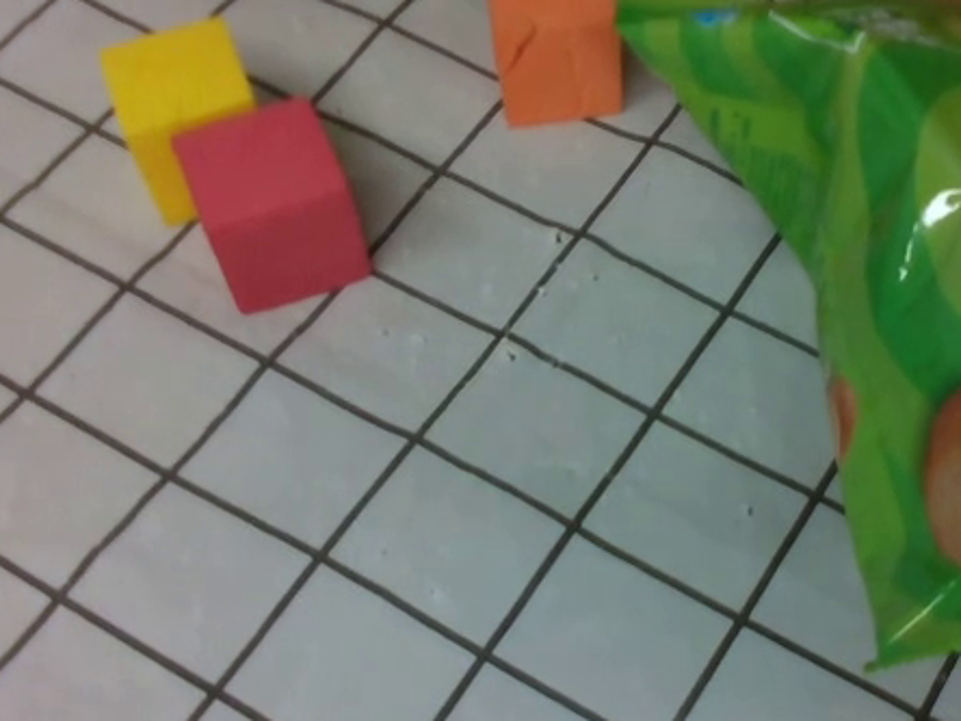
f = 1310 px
Q1. Ignoring the half of the frame that the pink cube at (x=269, y=185) is missing from, which half remains to look at, right or left?
A1. left

Q2. After a top-bottom mirror of this image, would the pink cube at (x=269, y=185) sit in the right or left half?
A2. left

